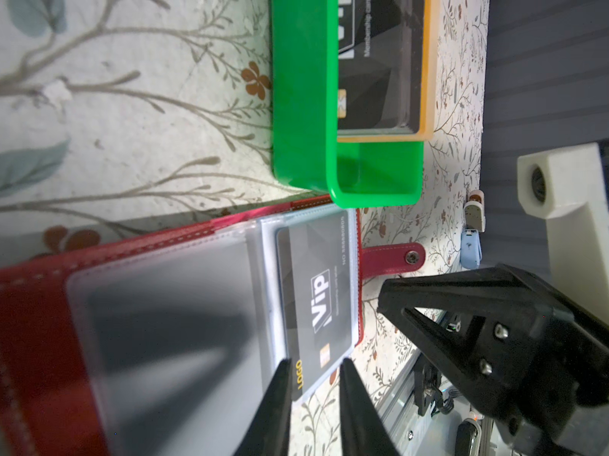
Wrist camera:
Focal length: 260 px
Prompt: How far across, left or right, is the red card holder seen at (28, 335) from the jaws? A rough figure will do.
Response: 7 centimetres left

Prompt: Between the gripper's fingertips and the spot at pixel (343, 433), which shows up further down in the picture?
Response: The spot at pixel (343, 433)

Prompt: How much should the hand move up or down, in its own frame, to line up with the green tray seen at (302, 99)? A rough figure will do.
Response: 8 centimetres up

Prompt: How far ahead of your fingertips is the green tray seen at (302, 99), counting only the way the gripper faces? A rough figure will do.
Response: 5 centimetres

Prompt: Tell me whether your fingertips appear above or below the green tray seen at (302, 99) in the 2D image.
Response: Below

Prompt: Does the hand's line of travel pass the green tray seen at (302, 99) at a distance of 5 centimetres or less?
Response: No

